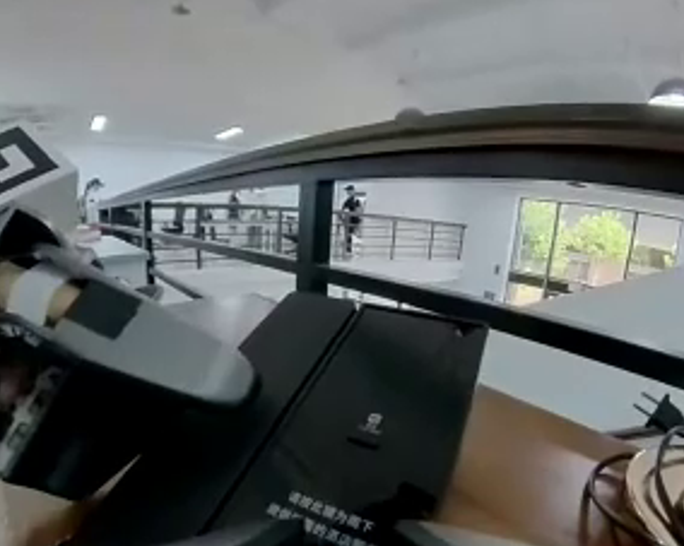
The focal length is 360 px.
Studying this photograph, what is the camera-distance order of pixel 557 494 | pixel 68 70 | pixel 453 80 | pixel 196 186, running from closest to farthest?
pixel 557 494, pixel 196 186, pixel 68 70, pixel 453 80

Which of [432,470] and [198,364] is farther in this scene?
[198,364]

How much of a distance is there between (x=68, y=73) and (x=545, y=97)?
629.3cm

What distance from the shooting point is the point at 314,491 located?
10.3 centimetres

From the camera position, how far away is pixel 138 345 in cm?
12.0

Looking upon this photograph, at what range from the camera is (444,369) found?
0.430ft

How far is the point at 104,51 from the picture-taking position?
3.674 meters

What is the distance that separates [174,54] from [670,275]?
5149 mm

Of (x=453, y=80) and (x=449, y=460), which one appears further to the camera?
(x=453, y=80)

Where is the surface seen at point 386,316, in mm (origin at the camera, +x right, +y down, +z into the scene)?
(19, 18, 153)

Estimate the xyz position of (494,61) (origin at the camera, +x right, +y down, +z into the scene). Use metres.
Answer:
(2.033, -2.961, 4.613)

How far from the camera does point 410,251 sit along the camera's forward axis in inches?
260.66

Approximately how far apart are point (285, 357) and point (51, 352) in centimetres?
8.8

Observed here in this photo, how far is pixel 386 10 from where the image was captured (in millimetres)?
4148

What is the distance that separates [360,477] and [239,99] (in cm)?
534.6

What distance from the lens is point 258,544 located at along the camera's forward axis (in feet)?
0.239

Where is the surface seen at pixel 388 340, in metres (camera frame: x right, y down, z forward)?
(0.019, 0.027, 0.143)

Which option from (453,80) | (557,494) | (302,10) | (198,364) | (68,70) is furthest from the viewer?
(453,80)

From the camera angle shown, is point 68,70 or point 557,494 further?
point 68,70

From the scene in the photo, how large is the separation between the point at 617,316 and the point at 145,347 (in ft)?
6.092

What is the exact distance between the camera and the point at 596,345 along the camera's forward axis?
1.027ft

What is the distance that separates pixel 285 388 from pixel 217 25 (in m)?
5.239

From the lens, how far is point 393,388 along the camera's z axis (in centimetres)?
12.7
